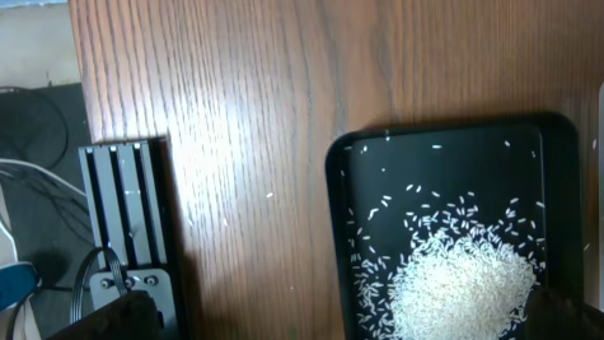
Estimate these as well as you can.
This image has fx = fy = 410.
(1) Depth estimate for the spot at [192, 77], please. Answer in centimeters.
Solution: 35.2
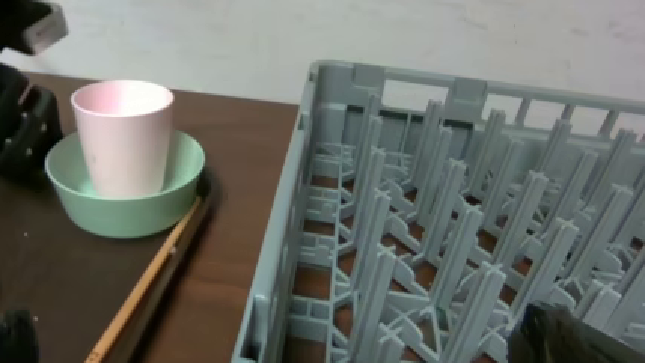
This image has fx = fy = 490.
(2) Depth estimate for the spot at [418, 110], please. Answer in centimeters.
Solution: 48.9
